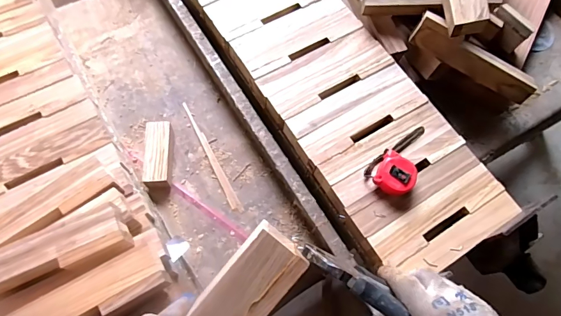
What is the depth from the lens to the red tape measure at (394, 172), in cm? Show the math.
Edge pixels: (377, 164), (413, 187)
Actual size across the line of sight ≈ 7.0 cm
Size in pixels = √((413 - 377)² + (187 - 164)²) = 43 px
Focal length ≈ 380 px
Depth = focal length · actual size / size in pixels = 380 · 7.0 / 43 = 61.9 cm
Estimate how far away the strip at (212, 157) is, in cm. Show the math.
Edge pixels: (182, 103), (239, 212)
Actual size across the line of sight ≈ 23.9 cm
Size in pixels = √((239 - 182)² + (212 - 103)²) = 123 px
Depth = focal length · actual size / size in pixels = 380 · 23.9 / 123 = 73.8 cm
